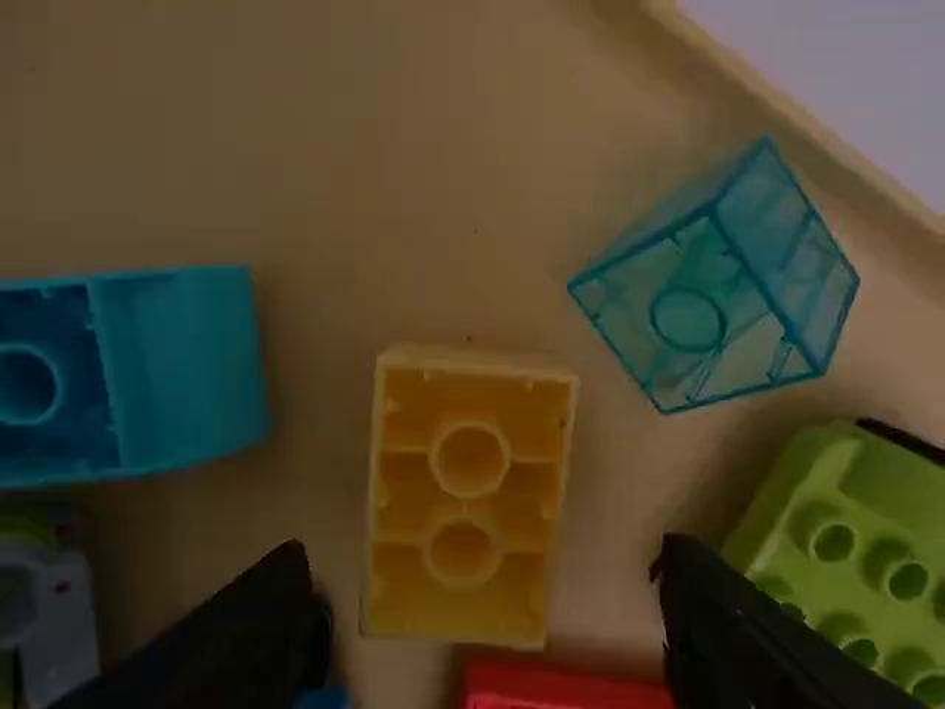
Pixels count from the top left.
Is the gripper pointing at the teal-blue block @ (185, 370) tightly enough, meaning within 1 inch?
No.

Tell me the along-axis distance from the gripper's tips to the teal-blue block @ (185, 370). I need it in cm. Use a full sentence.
Projected onto the approach axis, the distance from the fingertips to the teal-blue block @ (185, 370) comes to 1.4 centimetres.

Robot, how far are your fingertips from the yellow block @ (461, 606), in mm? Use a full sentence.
Distance from the claw tips to the yellow block @ (461, 606) is estimated at 9 millimetres.

